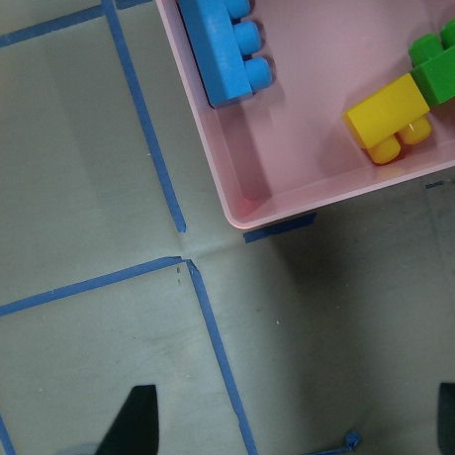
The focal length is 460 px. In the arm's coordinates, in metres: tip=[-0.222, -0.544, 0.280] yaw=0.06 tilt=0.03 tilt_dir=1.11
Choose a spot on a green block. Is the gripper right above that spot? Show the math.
Green block: pixel (450, 66)
Spot straight below the gripper: (275, 258)
Gap right in the picture ~ 0.152 m
Gap up in the picture ~ 0.170 m
Picture right, in the arm's axes = (cos(yaw), sin(yaw)) = (cos(0.06), sin(0.06)) = (0.998, 0.060)
Picture up, in the arm's axes = (-sin(yaw), cos(yaw)) = (-0.060, 0.998)
Move = gap right * picture right + gap up * picture up = 0.152 * (0.998, 0.060) + 0.170 * (-0.060, 0.998) = (0.141, 0.179) m
New position = tip + move = (-0.222, -0.544) + (0.141, 0.179) = (-0.081, -0.365) m
Distance to move = sqrt(0.141**2 + 0.179**2) = 0.228 m
Lined up (within 0.02 m)? 0.228 >= 0.02, so no
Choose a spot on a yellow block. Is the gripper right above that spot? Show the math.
Yellow block: pixel (395, 111)
Spot straight below the gripper: (275, 258)
Gap right in the picture ~ 0.105 m
Gap up in the picture ~ 0.134 m
Picture right, in the arm's axes = (cos(yaw), sin(yaw)) = (cos(0.06), sin(0.06)) = (0.998, 0.060)
Picture up, in the arm's axes = (-sin(yaw), cos(yaw)) = (-0.060, 0.998)
Move = gap right * picture right + gap up * picture up = 0.105 * (0.998, 0.060) + 0.134 * (-0.060, 0.998) = (0.097, 0.140) m
New position = tip + move = (-0.222, -0.544) + (0.097, 0.140) = (-0.125, -0.404) m
Distance to move = sqrt(0.097**2 + 0.140**2) = 0.170 m
Lined up (within 0.02 m)? 0.170 >= 0.02, so no
